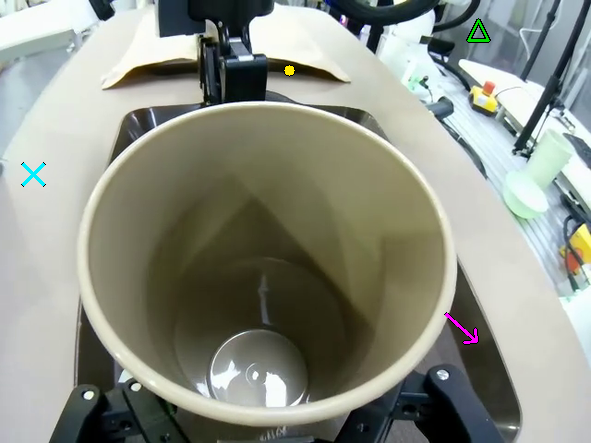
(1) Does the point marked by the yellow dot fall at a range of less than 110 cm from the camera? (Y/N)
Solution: Y
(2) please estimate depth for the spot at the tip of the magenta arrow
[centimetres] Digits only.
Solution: 21.7
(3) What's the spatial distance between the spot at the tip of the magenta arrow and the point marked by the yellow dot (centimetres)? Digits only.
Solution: 45.6
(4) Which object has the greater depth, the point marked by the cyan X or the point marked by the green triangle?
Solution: point marked by the green triangle
